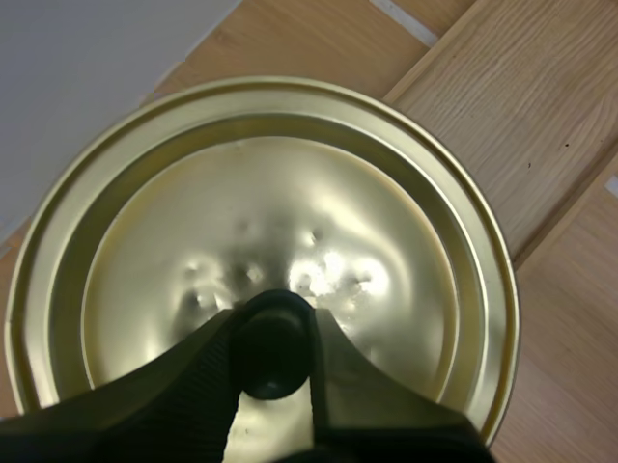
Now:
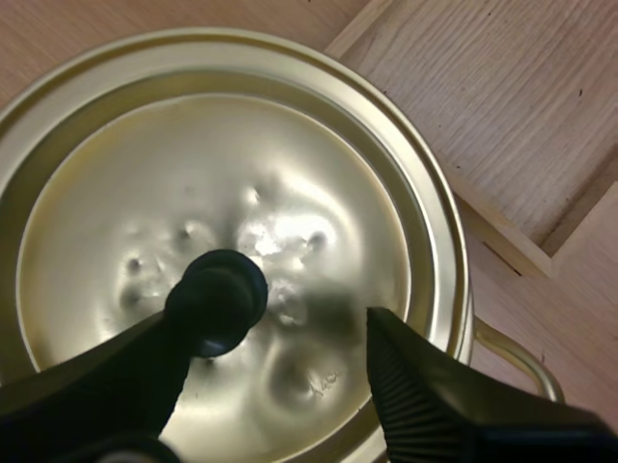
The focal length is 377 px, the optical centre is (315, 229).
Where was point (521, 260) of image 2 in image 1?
hidden
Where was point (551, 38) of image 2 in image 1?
[506, 126]
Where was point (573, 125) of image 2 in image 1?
[524, 189]
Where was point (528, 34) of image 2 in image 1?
[489, 123]
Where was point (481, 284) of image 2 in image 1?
hidden
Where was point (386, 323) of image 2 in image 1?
on the gripper
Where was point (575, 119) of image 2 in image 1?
[526, 184]
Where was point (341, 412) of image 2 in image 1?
hidden
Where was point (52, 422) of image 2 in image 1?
on the gripper
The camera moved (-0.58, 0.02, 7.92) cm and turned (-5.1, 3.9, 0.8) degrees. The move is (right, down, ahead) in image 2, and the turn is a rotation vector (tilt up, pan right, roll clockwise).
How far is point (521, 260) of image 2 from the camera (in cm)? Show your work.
Same point in image 1: hidden, so can't triangulate
Depth by eye ≈ 19.2 cm
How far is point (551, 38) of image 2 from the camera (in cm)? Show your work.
Same point in image 1: (506, 126)
Lens distortion: small
Corrected for the turn = (506, 126) rotated by (5.1, -3.9, -0.8) degrees = (478, 90)
Disparity in x = 478 - 551 = -73 px
Pixels from centre = 478 - 315 = 163 px
Depth = (focal length * move right - pixels from centre * move ahead) / disparity = (377 * (-0.58) - 163 * 7.92) / (-73) = (-218.66 - 1290.96) / (-73) = -1509.62 / (-73) = 20.7 cm
